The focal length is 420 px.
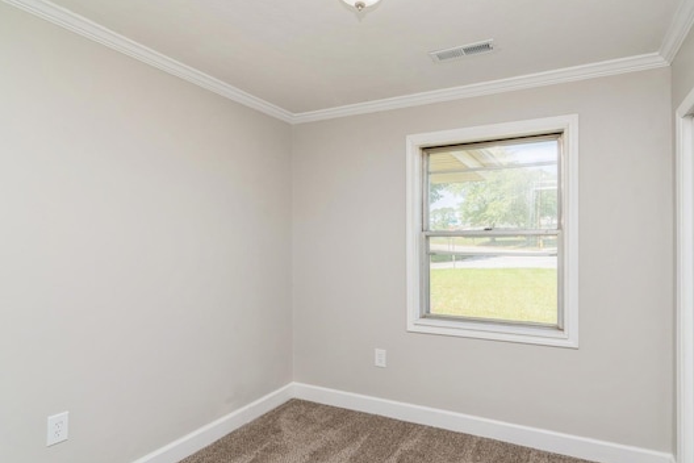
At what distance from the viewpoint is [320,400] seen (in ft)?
11.6

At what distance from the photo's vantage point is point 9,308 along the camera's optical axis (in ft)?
6.37

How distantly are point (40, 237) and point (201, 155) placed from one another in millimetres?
1091

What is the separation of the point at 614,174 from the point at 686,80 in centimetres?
64

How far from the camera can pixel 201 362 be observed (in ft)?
9.41

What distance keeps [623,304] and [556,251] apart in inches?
20.6

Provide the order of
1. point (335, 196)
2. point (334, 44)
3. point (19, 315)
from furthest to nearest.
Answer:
point (335, 196), point (334, 44), point (19, 315)

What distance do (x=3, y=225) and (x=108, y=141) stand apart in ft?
2.14

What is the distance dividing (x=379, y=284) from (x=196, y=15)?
2.17 m

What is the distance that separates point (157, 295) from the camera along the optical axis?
2.59 meters

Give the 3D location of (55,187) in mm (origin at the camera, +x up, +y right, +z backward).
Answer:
(212, -1391, -2103)

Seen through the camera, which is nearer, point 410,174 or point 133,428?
point 133,428

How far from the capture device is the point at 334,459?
104 inches

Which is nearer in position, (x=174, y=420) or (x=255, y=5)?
(x=255, y=5)

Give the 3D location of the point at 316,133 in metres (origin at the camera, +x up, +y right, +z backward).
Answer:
(0.84, -0.26, -3.63)

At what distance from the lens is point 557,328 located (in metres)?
2.81

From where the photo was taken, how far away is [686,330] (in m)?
2.13

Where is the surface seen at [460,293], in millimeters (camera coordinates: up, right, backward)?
(-477, 875, -3193)

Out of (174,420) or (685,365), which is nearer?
(685,365)

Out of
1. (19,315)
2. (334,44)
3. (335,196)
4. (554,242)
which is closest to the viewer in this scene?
(19,315)

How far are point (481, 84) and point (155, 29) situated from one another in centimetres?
202

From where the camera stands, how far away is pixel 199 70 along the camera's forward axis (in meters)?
2.75

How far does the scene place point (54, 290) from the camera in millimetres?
2095
